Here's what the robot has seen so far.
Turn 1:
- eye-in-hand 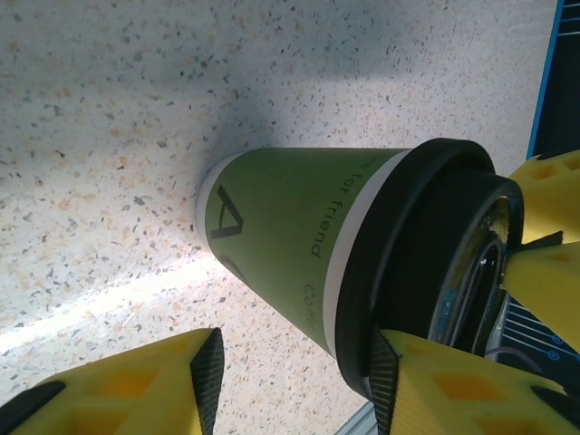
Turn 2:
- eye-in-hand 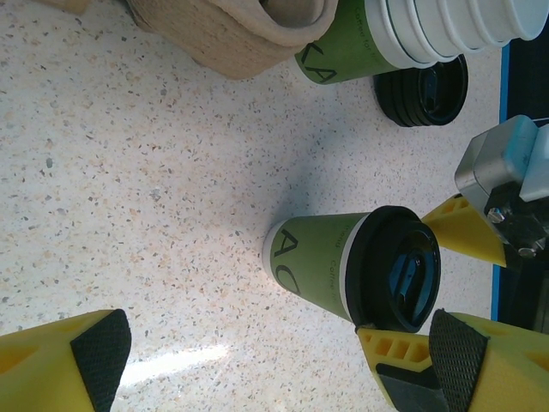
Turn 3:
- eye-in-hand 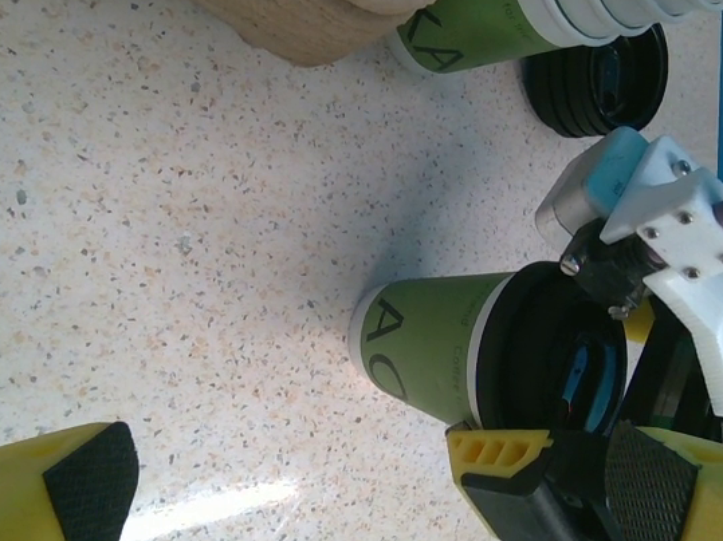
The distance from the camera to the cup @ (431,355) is 9 in.
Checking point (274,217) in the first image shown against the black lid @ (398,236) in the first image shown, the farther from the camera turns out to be point (274,217) in the first image shown.
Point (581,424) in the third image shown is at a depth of 8 in.
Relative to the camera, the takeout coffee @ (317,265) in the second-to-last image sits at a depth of 9 in.
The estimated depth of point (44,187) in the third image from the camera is 8 in.
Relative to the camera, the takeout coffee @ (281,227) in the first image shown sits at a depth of 5 in.
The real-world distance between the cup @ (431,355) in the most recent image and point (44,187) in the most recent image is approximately 7 in.
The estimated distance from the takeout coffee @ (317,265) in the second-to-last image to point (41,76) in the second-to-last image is 8 in.
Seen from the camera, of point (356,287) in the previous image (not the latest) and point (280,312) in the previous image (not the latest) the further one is point (280,312) in the previous image (not the latest).
